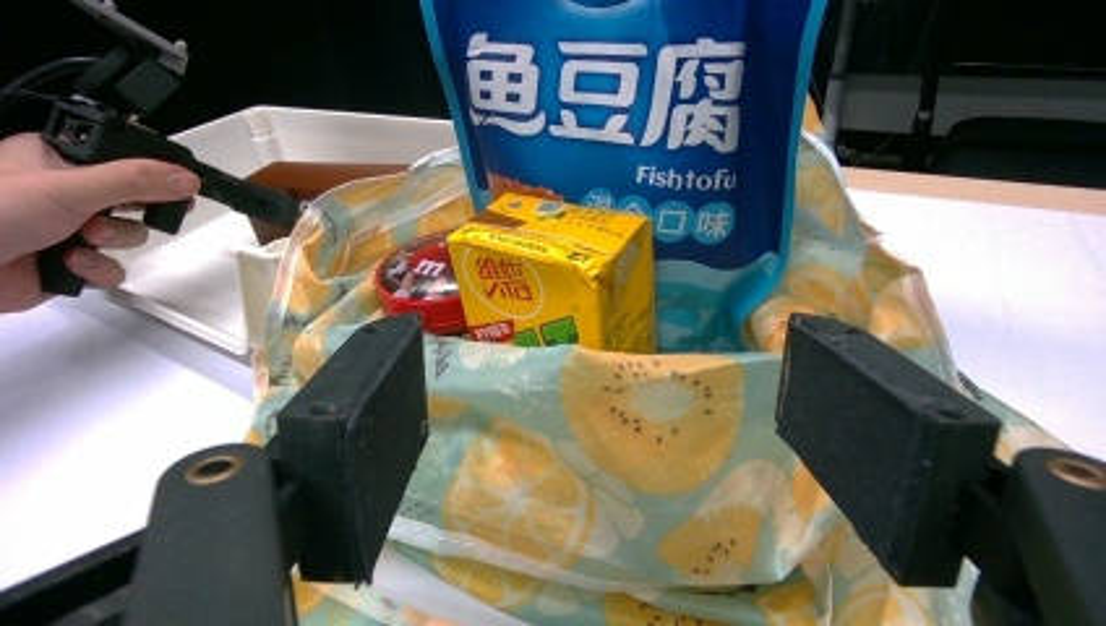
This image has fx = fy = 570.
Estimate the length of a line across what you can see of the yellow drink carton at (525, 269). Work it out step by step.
Real span ≈ 7.3 cm
Edges: (453, 266), (654, 277)
Apparent span = √((654 - 453)² + (277 - 266)²) = 201 px
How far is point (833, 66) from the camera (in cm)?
149.9
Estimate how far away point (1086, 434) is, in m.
0.23
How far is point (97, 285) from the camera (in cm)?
34.0
